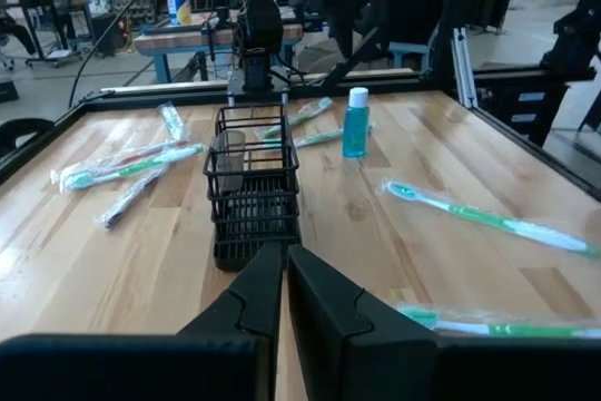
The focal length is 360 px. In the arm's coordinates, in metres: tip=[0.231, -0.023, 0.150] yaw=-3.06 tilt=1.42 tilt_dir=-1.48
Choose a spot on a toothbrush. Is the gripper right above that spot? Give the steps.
Toothbrush: at (542, 234)
Spot straight below the gripper: below the picture
Gap right in the picture ≈ 0.250 m
Gap up in the picture ≈ 0.186 m
Picture right, in the arm's axes = (cos(yaw), sin(yaw)) = (cos(-3.06), sin(-3.06)) = (-0.997, -0.082)
Picture up, in the arm's axes = (-sin(yaw), cos(yaw)) = (0.082, -0.997)
Move = gap right · picture right + gap up · picture up = 0.250 · (-0.997, -0.082) + 0.186 · (0.082, -0.997) = (-0.234, -0.206) m
Goal = tip + move = (0.231, -0.023) + (-0.234, -0.206) = (-0.003, -0.229) m
Length of the move = √((-0.234)² + (-0.206)²) = 0.312 m
Lined up (within 0.02 m)? 0.312 ≥ 0.02, so no
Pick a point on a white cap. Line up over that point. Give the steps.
White cap: at (360, 93)
Spot straight below the gripper: below the picture
Gap right in the picture ≈ 0.125 m
Gap up in the picture ≈ 0.372 m
Picture right, in the arm's axes = (cos(yaw), sin(yaw)) = (cos(-3.06), sin(-3.06)) = (-0.997, -0.082)
Picture up, in the arm's axes = (-sin(yaw), cos(yaw)) = (0.082, -0.997)
Move = gap right · picture right + gap up · picture up = 0.125 · (-0.997, -0.082) + 0.372 · (0.082, -0.997) = (-0.094, -0.381) m
Goal = tip + move = (0.231, -0.023) + (-0.094, -0.381) = (0.137, -0.404) m
Length of the move = √((-0.094)² + (-0.381)²) = 0.392 m
Already lined up (within 0.02 m)? 0.392 ≥ 0.02, so no
